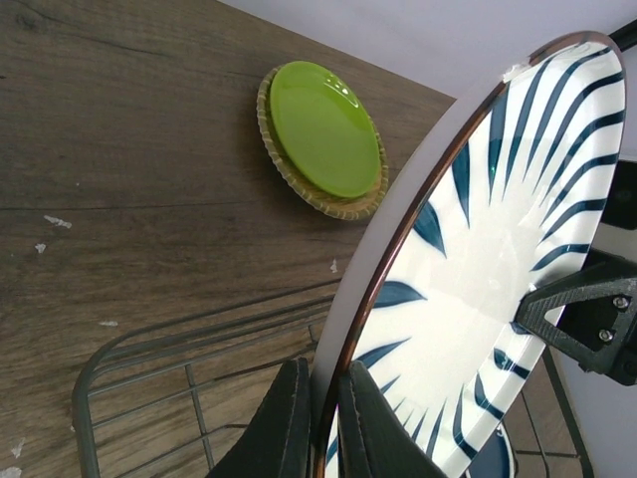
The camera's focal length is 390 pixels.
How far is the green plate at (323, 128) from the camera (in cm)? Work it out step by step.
Physical size: about 15.0 cm
Opposite edges: (282, 66), (366, 191)
Size in the image = sqrt((366 - 282)^2 + (191 - 66)^2) = 151 px
Depth = focal length * physical size / size in the image = 390 * 15.0 / 151 = 38.7 cm
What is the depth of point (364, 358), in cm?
11.4
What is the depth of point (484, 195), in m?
0.134
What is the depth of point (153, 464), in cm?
23.6
